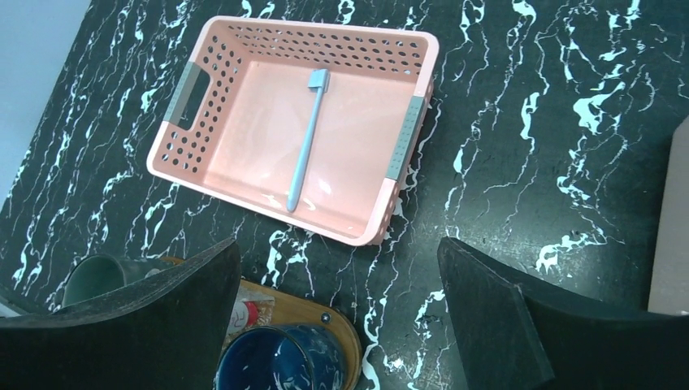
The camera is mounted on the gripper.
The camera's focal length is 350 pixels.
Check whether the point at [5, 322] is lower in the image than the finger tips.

Yes.

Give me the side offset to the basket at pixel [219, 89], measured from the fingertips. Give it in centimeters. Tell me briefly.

Around 15.4 centimeters to the left.

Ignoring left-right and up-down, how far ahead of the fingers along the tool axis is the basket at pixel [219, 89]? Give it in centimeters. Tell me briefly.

Something like 32.9 centimeters.

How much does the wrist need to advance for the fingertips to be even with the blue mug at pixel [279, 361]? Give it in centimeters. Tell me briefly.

Still 1.4 centimeters.

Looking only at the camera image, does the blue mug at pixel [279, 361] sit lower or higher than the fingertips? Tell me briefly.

The blue mug at pixel [279, 361] is lower in the camera image.

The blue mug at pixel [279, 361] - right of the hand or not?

no

